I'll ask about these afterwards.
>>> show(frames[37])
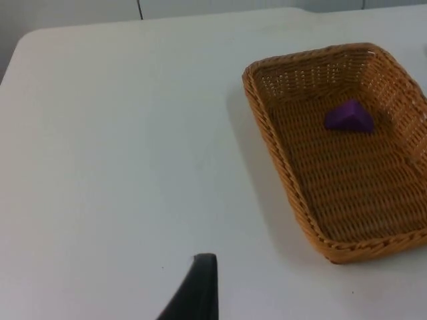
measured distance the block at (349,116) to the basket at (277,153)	5 inches.
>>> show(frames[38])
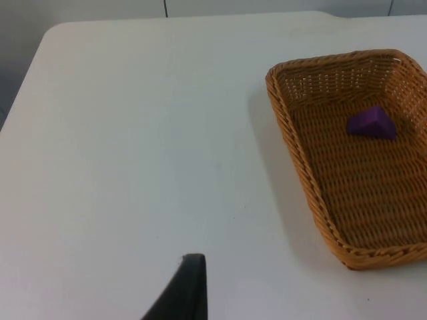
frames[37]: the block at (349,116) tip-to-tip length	2 inches.
